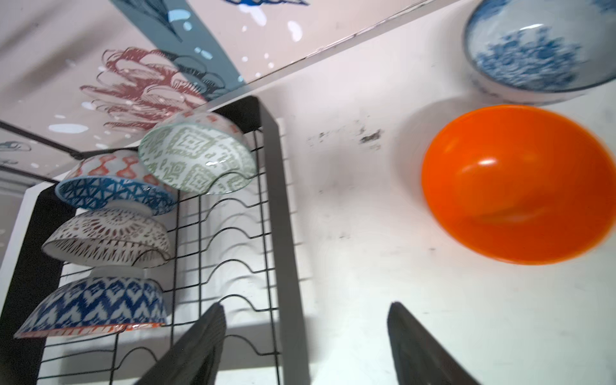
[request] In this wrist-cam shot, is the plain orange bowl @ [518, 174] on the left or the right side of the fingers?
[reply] right
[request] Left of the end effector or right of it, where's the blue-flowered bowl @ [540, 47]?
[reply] right
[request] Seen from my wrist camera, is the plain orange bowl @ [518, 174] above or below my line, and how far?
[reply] 1.6 centimeters up
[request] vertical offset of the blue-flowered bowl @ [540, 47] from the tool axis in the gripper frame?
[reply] 11.1 centimeters up
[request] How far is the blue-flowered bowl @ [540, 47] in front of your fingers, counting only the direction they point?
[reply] 18.9 centimeters
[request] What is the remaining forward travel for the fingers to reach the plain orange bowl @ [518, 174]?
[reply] 11.0 centimeters
